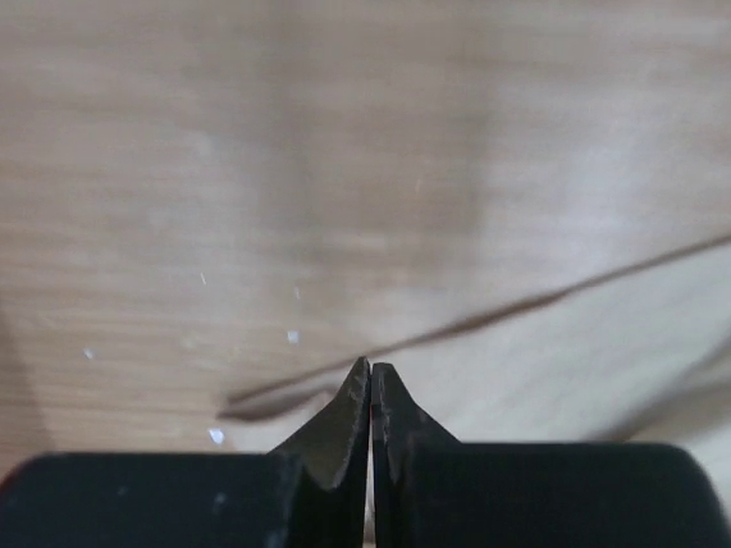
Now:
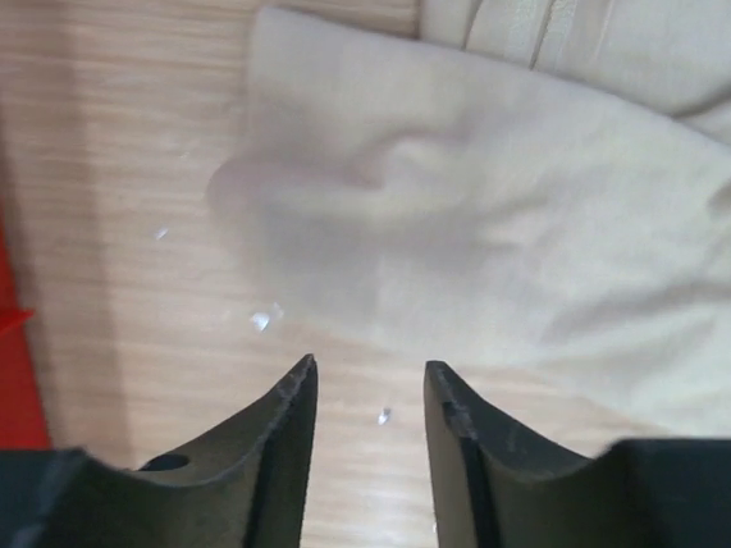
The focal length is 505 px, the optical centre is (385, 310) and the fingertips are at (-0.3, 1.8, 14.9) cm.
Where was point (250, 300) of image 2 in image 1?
[201, 415]
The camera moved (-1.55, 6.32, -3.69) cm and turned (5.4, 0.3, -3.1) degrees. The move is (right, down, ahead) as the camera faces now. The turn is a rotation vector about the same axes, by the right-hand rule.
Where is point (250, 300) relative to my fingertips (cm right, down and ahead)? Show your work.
Match in image 1: (201, 415)
Lens distortion: small
With the camera's turn undone = (201, 415) rotated by (-5.4, -0.3, 3.1) degrees = (187, 455)
Disparity in y = 455 − 300 = 155 px
Pixels from centre = 455 − 310 = 145 px
Depth = (focal length × move down − pixels from centre × move ahead) ÷ disparity = (505 × 6.32 − 145 × (-3.69)) ÷ 155 = (3191.6 − (-535.05)) ÷ 155 = 3726.65 ÷ 155 = 24.0 cm
Right of the camera = (x − centre x) × depth ÷ focal length = (250 − 385) × 24.0 ÷ 505 = -6.4 cm
Down from the camera = (y − centre y) × depth ÷ focal length = (300 − 310) × 24.0 ÷ 505 = -0.5 cm
From the fingertips = (right, down, depth) − fingertips = (-6.4, -0.5, 24.0) − (-0.3, 1.8, 14.9) = (-6.1, -2.3, 9.1) cm
Between the fingers? no
